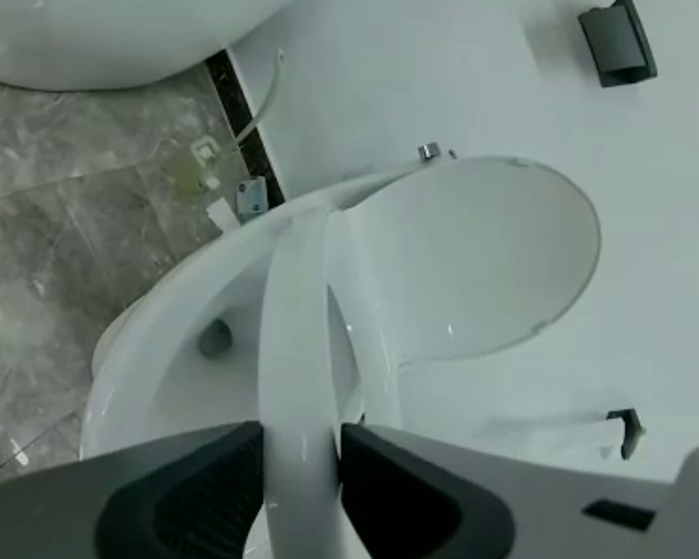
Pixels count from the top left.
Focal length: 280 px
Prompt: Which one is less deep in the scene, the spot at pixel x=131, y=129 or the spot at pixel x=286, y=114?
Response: The spot at pixel x=131, y=129 is closer to the camera.

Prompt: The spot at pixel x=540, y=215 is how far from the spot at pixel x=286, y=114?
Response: Close to 72.2 cm.

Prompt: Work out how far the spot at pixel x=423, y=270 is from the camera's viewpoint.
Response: Somewhere near 50.6 cm.

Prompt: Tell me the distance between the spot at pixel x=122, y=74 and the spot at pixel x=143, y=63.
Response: About 6.1 cm, straight-line.

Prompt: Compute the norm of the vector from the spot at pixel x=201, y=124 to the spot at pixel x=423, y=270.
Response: Looks like 76.8 cm.

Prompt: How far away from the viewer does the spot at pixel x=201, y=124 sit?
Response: About 73.5 cm.

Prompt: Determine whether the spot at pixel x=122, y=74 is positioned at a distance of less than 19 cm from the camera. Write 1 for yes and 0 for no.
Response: 0

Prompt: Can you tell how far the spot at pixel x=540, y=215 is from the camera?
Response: Approximately 44.1 cm.

